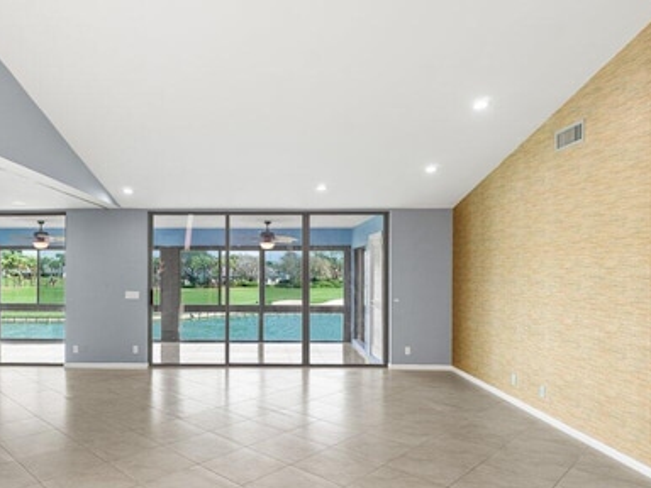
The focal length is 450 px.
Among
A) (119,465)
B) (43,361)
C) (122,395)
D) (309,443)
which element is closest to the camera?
(119,465)

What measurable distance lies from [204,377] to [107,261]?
7.92 ft

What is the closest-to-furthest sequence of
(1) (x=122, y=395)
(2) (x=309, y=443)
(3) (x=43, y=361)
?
(2) (x=309, y=443)
(1) (x=122, y=395)
(3) (x=43, y=361)

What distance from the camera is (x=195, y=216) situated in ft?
23.8

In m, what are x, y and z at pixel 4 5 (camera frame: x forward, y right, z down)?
(2.97, -2.23, -1.65)

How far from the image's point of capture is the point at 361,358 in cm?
773

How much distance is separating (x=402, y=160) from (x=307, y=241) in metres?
2.28

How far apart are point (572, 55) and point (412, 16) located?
1512 millimetres

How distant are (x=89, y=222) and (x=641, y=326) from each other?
6.86 m

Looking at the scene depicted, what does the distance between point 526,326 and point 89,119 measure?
520cm

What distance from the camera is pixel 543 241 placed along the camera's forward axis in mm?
5160

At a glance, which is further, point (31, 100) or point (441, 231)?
point (441, 231)

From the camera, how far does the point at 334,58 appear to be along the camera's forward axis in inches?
153

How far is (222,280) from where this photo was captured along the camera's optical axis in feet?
23.9

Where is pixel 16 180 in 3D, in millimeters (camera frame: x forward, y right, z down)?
(4487, -3337, -688)

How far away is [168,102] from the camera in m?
4.23

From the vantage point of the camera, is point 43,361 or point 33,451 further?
point 43,361

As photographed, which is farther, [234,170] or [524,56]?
[234,170]

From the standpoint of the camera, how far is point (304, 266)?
7.48 metres

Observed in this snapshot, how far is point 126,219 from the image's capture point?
6.83m

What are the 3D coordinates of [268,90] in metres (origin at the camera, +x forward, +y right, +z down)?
(4.22, -0.55, -1.38)

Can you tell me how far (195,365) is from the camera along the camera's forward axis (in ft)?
22.7

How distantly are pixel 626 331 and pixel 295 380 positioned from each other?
3.83 metres
